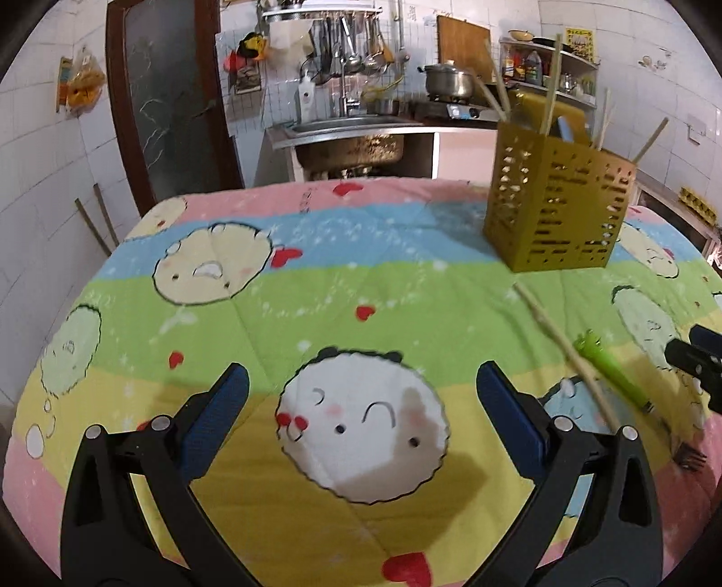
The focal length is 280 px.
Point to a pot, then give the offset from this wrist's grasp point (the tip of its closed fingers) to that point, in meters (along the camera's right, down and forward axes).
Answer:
[446, 81], offset (0.397, -0.991, 0.861)

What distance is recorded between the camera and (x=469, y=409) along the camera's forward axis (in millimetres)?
141

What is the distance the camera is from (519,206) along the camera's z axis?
20.7cm

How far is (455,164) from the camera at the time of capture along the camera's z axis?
111.9 cm

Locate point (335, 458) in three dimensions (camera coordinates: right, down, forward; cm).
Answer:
(-1.3, 8.8, 12.4)

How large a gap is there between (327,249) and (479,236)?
15.7 cm

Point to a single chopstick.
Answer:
[575,356]

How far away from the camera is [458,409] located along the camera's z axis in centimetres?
14.1

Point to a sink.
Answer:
[350, 123]

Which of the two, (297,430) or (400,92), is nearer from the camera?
(297,430)

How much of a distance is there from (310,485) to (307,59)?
5.044 feet

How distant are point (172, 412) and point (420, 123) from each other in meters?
1.176

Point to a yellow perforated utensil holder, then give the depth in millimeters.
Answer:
(559, 203), 189 millimeters

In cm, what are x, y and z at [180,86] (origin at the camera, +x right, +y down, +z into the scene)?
(-90.2, -100.4, 88.9)

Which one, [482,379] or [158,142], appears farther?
[158,142]

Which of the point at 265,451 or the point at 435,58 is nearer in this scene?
the point at 265,451

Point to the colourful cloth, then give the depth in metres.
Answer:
(316, 279), 0.229 metres

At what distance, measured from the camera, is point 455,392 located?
15.0 centimetres

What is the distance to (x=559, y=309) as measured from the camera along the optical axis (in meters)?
0.191

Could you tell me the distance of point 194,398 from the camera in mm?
77

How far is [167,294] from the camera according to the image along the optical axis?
0.215 meters

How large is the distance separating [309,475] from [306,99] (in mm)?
1457

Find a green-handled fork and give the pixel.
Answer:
[622,383]
